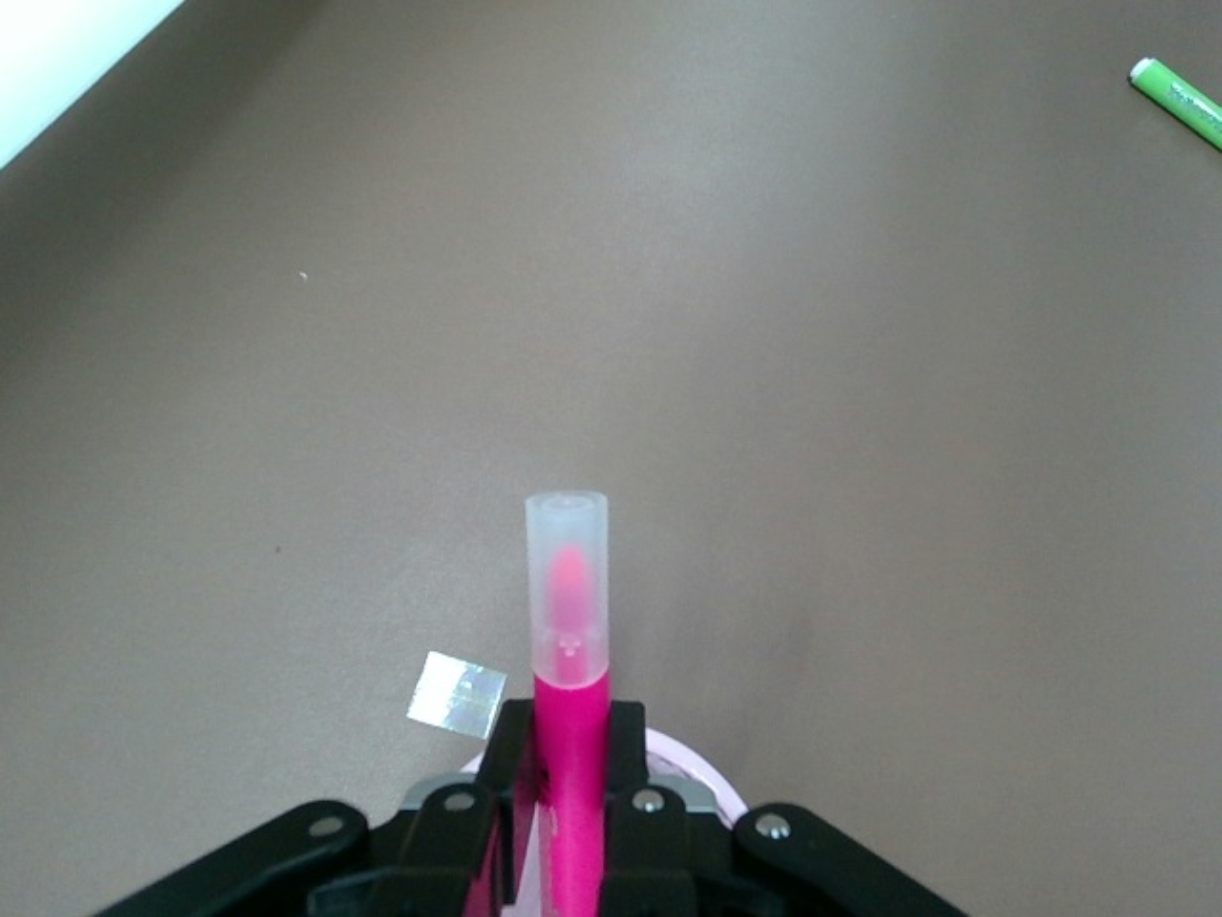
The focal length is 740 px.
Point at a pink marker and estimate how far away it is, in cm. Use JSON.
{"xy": [566, 524], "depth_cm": 13.9}
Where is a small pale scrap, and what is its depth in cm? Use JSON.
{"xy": [455, 696], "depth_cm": 26.5}
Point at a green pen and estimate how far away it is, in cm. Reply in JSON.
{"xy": [1152, 75], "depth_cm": 45.1}
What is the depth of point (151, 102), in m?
0.352
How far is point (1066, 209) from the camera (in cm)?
41.1
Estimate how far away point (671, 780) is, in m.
0.130
